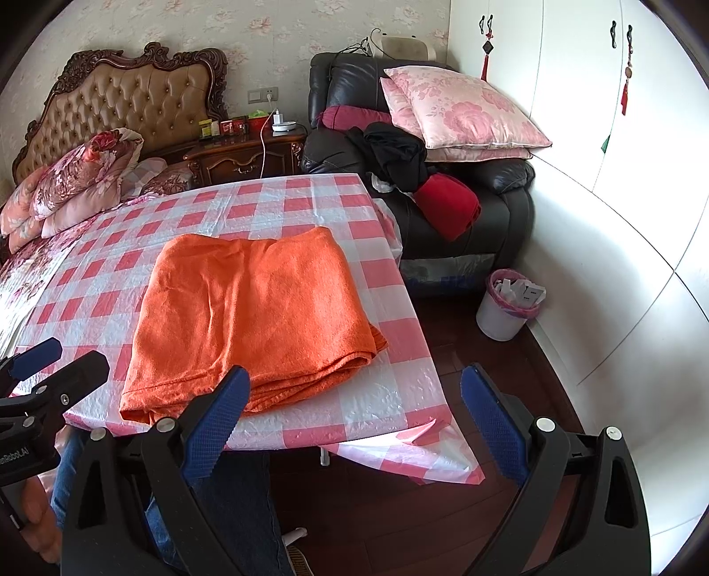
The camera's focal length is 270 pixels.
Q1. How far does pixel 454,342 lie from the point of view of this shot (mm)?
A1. 1019

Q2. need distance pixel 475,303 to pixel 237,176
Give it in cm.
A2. 121.8

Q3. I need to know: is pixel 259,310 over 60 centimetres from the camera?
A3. Nope

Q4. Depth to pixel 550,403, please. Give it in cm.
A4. 80.9

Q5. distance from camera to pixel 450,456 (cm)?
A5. 25.3

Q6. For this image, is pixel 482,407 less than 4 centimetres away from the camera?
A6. Nope

